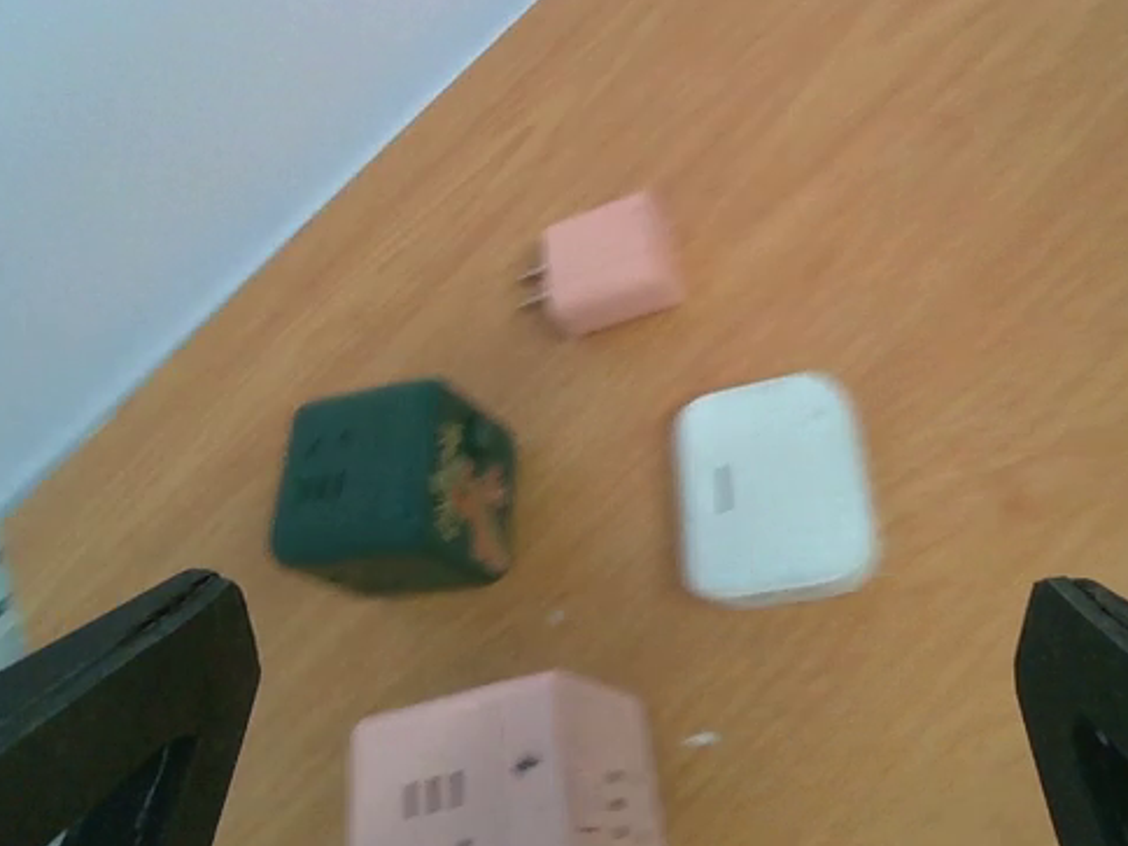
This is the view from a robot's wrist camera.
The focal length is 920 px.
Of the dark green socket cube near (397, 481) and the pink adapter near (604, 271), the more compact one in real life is the pink adapter.
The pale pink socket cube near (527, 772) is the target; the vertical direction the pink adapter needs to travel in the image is down.
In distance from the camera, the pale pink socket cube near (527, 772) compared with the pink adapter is closer.
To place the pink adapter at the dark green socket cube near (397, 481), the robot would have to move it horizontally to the left in the image.
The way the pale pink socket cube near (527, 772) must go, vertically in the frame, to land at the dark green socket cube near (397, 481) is up.
